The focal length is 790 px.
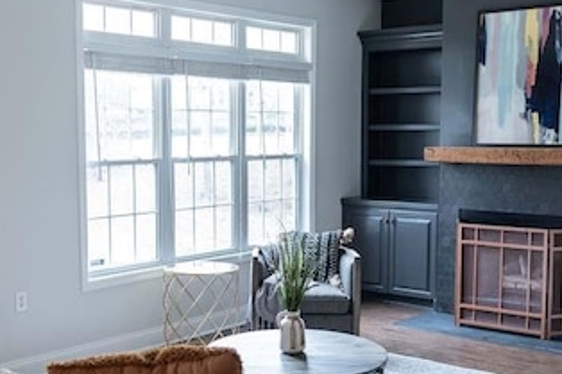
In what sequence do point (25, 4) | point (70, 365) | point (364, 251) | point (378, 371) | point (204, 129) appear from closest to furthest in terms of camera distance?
point (70, 365) < point (378, 371) < point (25, 4) < point (204, 129) < point (364, 251)

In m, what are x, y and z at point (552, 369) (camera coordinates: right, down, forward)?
(1.74, 1.17, 5.07)

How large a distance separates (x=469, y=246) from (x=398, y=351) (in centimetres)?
119

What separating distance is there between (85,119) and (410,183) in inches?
138

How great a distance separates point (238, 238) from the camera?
622cm

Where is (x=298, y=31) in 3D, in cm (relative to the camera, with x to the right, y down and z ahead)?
(14, -132, 679)

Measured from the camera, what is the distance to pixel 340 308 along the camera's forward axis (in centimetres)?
502

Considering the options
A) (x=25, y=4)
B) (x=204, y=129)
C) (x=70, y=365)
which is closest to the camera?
(x=70, y=365)

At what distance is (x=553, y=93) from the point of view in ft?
19.5

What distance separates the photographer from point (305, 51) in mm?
6815

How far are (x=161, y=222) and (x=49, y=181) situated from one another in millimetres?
987

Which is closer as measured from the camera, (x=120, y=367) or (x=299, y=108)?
(x=120, y=367)

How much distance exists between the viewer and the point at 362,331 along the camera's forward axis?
5982mm

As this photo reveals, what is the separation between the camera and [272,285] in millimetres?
5114

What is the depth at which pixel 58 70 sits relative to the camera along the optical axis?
4858 millimetres

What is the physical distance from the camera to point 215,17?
19.4 ft

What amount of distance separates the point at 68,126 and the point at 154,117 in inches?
29.3

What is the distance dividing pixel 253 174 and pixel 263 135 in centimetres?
34

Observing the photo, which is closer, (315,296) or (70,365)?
(70,365)

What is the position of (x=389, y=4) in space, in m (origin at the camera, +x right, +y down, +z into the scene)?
(1.02, -1.72, 7.54)

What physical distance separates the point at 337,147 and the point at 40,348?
132 inches

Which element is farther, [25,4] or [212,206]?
[212,206]

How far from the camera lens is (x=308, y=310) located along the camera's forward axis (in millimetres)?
4997
